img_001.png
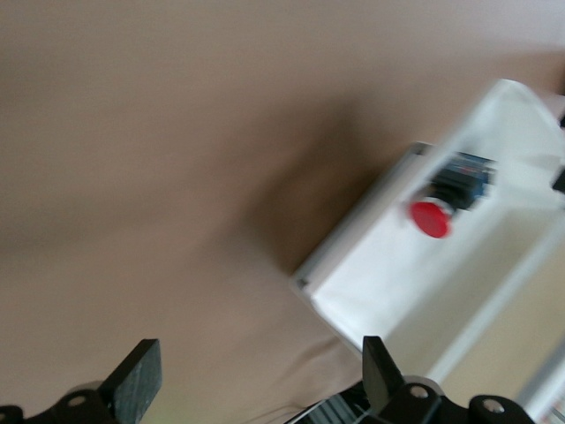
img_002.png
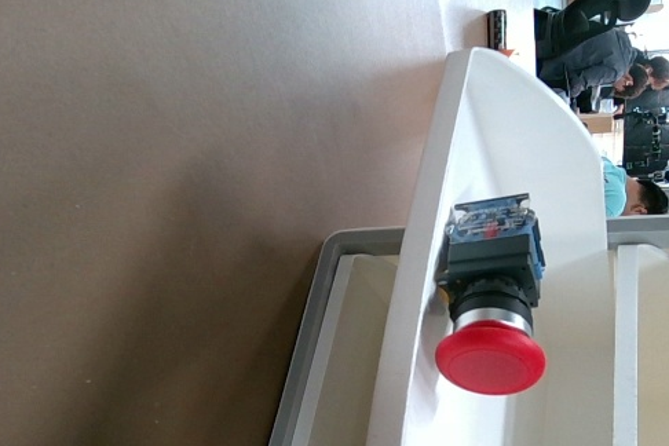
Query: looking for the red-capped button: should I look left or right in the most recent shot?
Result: Right
